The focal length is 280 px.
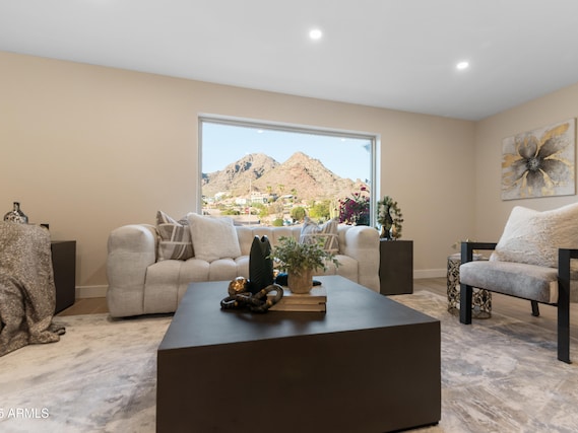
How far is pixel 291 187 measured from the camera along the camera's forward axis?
12.5 feet

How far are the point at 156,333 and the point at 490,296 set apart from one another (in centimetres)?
257

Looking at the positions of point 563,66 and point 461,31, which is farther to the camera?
point 563,66

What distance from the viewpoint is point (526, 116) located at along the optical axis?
11.8 feet

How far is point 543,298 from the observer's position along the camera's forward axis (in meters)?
1.51

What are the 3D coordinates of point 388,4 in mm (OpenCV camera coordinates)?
(740, -1571, 2030)

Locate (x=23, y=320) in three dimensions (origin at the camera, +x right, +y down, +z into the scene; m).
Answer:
(-1.66, 0.66, 1.82)

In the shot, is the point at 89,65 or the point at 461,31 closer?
the point at 461,31

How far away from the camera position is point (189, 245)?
2.63 m

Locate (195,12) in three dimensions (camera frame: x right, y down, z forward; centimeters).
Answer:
(-72, -159, 221)

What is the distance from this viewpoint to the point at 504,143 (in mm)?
3852

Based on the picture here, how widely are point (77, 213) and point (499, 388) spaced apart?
3687 mm

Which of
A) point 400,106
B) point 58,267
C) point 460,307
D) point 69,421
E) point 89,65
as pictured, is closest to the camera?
point 69,421

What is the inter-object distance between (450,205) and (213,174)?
11.6ft

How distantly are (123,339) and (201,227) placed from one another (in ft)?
3.65

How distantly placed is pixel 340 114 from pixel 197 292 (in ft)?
10.3

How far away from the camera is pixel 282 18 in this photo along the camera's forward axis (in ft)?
7.31

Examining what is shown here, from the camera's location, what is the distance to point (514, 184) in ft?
12.2

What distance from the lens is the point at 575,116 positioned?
10.0 ft

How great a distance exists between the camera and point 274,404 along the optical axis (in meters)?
0.88

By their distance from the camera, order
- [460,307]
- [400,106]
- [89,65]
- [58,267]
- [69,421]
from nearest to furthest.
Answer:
[69,421] → [460,307] → [58,267] → [89,65] → [400,106]

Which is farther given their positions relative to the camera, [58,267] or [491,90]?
[491,90]

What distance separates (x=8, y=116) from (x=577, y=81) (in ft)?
19.8
